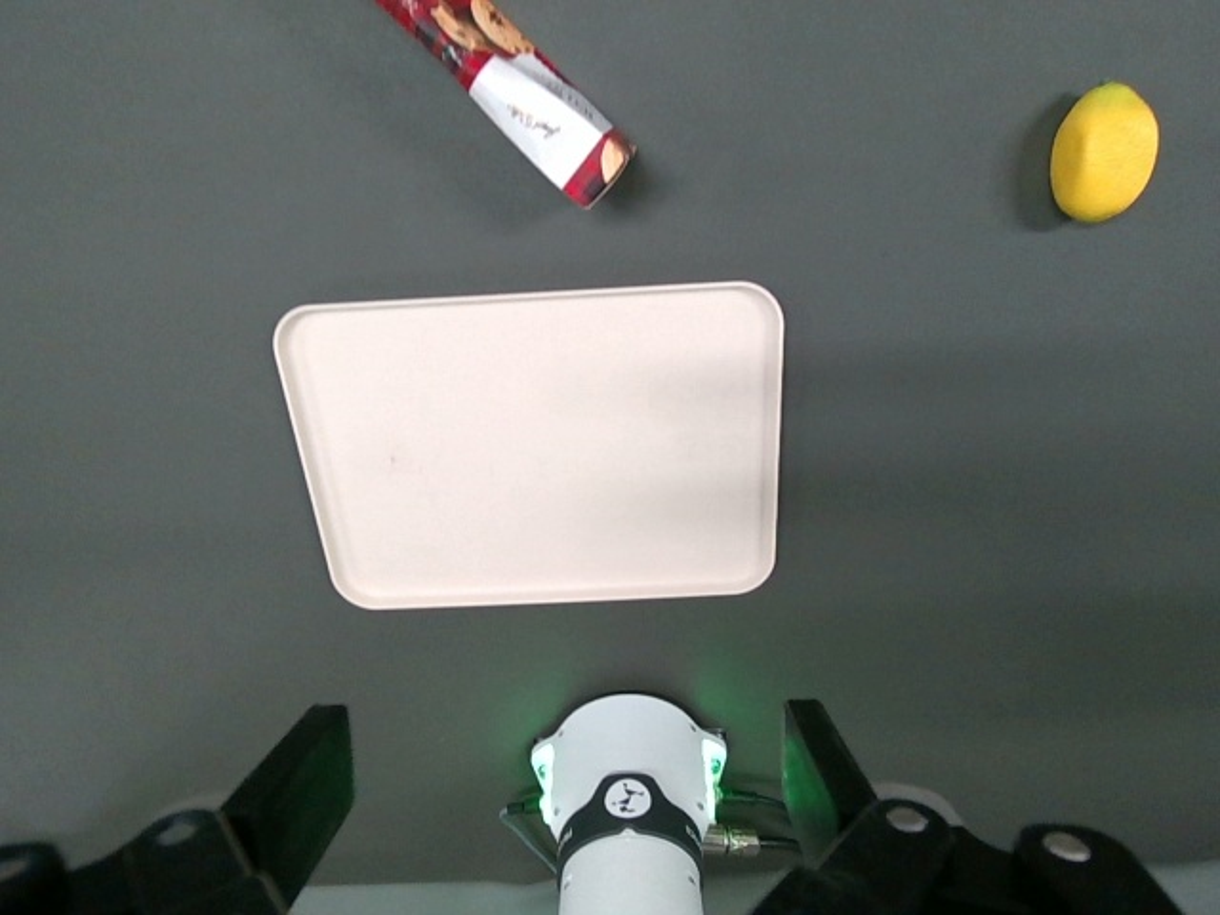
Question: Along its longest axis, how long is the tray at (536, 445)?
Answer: About 371 mm

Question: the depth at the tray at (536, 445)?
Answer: About 577 mm

